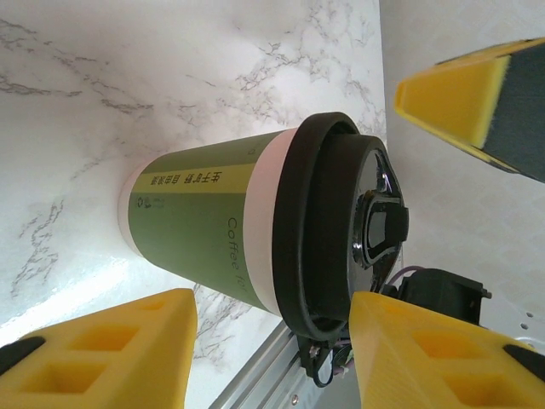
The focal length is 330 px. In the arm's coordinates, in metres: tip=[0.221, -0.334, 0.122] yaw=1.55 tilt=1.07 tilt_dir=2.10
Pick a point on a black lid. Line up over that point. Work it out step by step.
Black lid: pixel (341, 221)
Spot straight below the gripper: (77, 258)
Offset right in the picture ≈ 0.018 m
Offset up in the picture ≈ 0.023 m
Picture right, in the arm's axes = (cos(yaw), sin(yaw)) = (cos(1.55), sin(1.55)) = (0.021, 1.000)
Picture up, in the arm's axes = (-sin(yaw), cos(yaw)) = (-1.000, 0.021)
Move = offset right * picture right + offset up * picture up = 0.018 * (0.021, 1.000) + 0.023 * (-1.000, 0.021) = (-0.023, 0.018) m
New position = tip + move = (0.221, -0.334) + (-0.023, 0.018) = (0.198, -0.316) m
Length of the move = sqrt((-0.023)^2 + 0.018^2) = 0.029 m
Already lined up (within 0.02 m)? 0.029 >= 0.02, so no
